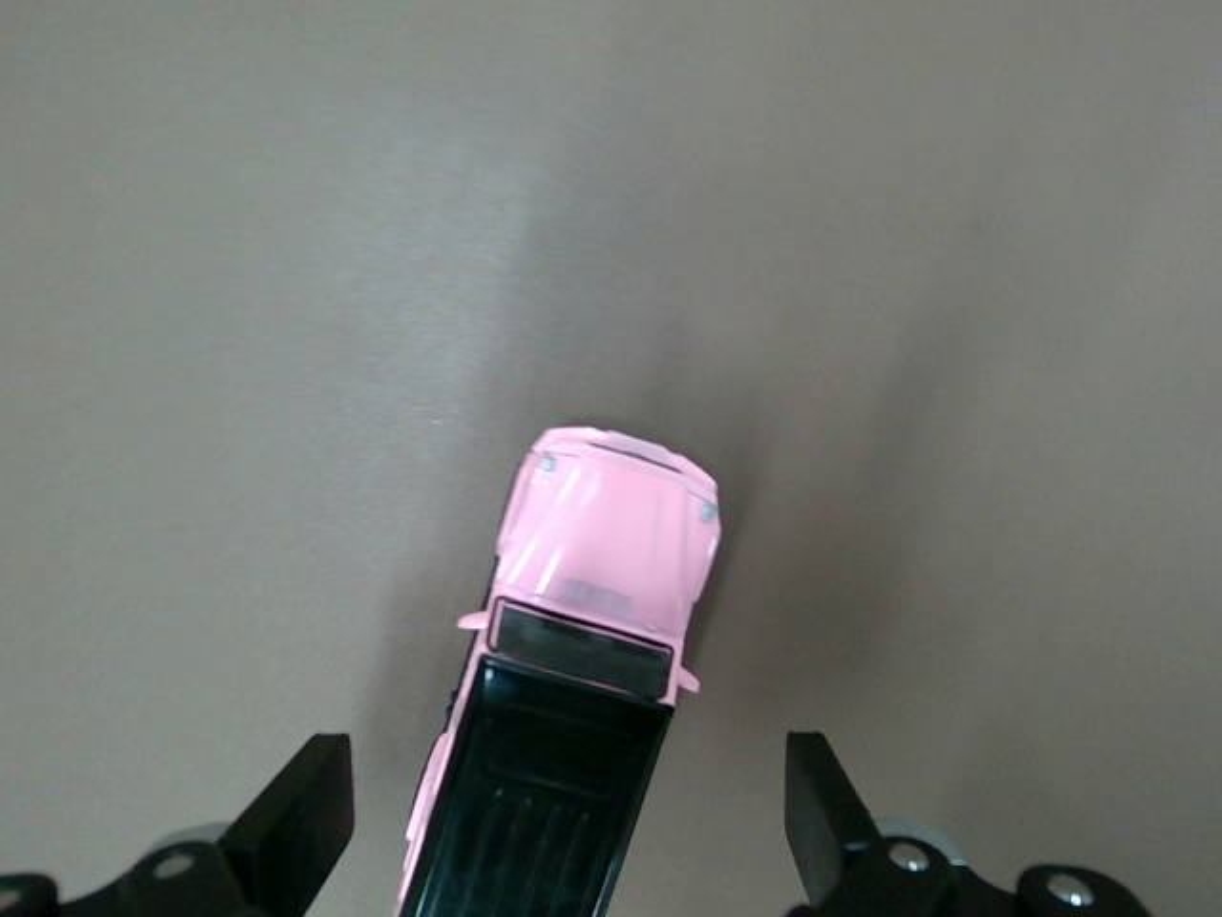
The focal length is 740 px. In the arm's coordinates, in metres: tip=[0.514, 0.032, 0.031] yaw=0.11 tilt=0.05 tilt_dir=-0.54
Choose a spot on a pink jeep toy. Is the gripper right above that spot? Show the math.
Pink jeep toy: pixel (571, 669)
Where the gripper would land: (570, 746)
Gap right in the image ≈ 0.001 m
Gap up in the image ≈ 0.020 m
Image right, in the arm's axes = (cos(yaw), sin(yaw)) = (cos(0.11), sin(0.11)) = (0.994, 0.110)
Image up, in the arm's axes = (-sin(yaw), cos(yaw)) = (-0.110, 0.994)
Move = gap right × image right + gap up × image up = 0.001 × (0.994, 0.110) + 0.020 × (-0.110, 0.994) = (-0.001, 0.020) m
Target = tip + move = (0.514, 0.032) + (-0.001, 0.020) = (0.513, 0.052) m
Distance to move = √((-0.001)² + 0.020²) = 0.02002 m
Lined up (within 0.02 m)? 0.02002 ≥ 0.02, so no
